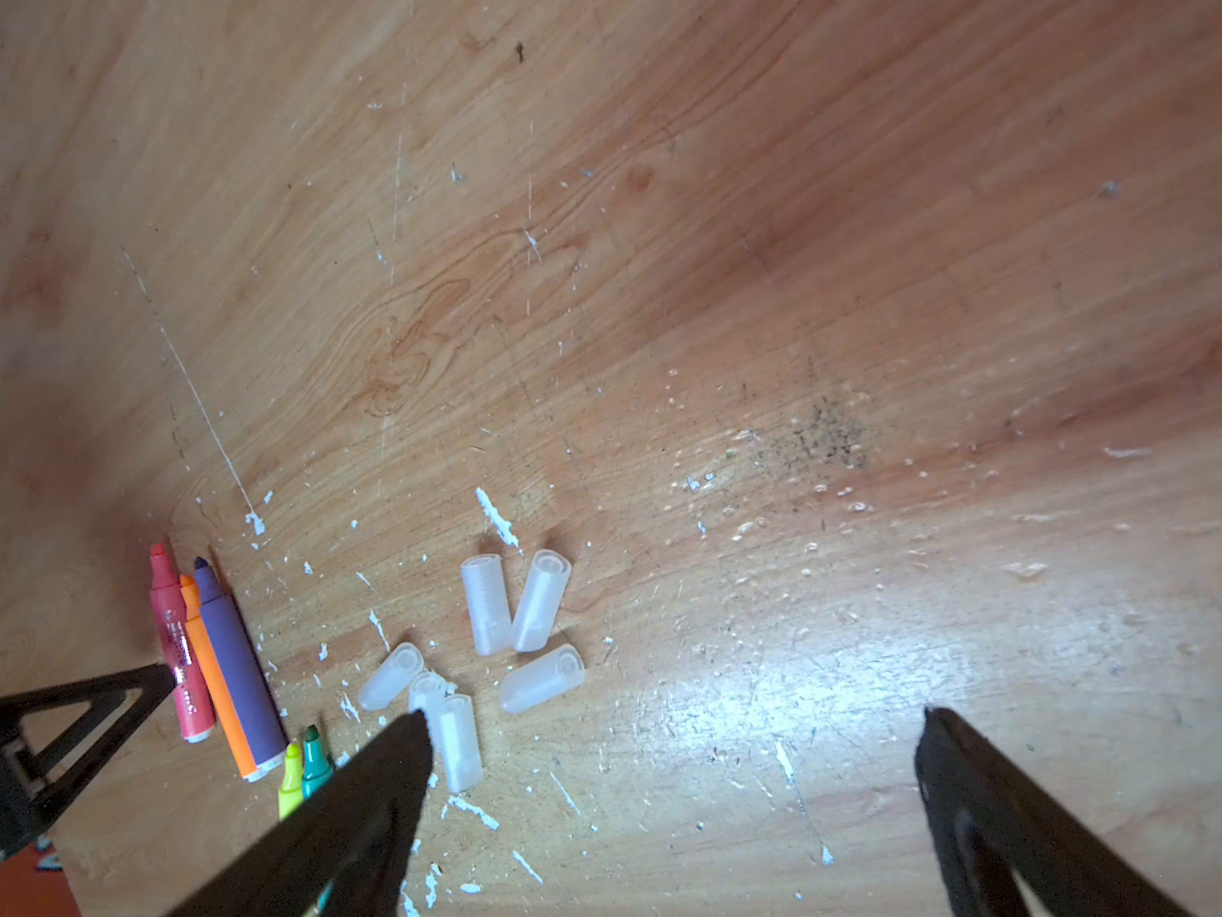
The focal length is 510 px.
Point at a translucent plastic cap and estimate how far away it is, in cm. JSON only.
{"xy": [547, 581], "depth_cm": 19.8}
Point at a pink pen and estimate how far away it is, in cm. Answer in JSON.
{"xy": [191, 695], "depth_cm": 31.8}
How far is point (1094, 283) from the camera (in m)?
0.127
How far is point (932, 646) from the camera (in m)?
0.156
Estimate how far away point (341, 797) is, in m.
0.073
